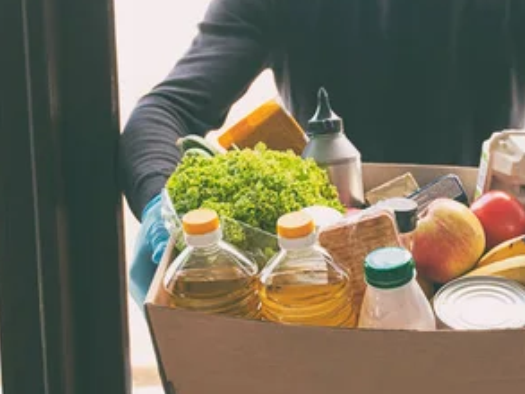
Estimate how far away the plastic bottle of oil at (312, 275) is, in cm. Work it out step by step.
Endpoints: (305, 209), (305, 326)
True size ≈ 9.7 cm
Apparent size = 326 − 209 = 117 px
Focal length ≈ 1200 px
Distance = focal length × true size ÷ apparent size = 1200 × 9.7 ÷ 117 = 99.5 cm
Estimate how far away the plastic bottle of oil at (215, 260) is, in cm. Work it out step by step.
Endpoints: (213, 210), (213, 314)
True size ≈ 8.7 cm
Apparent size = 314 − 210 = 104 px
Distance = focal length × true size ÷ apparent size = 1200 × 8.7 ÷ 104 = 100.4 cm
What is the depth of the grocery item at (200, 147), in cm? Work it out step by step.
Endpoints: (175, 144), (221, 146)
True size ≈ 4.5 cm
Apparent size = √((221 − 175)² + (146 − 144)²) = 46 px
Distance = focal length × true size ÷ apparent size = 1200 × 4.5 ÷ 46 = 117.4 cm
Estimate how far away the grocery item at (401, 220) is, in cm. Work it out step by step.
Endpoints: (385, 199), (410, 251)
True size ≈ 5.5 cm
Apparent size = √((410 − 385)² + (251 − 199)²) = 58 px
Distance = focal length × true size ÷ apparent size = 1200 × 5.5 ÷ 58 = 113.8 cm
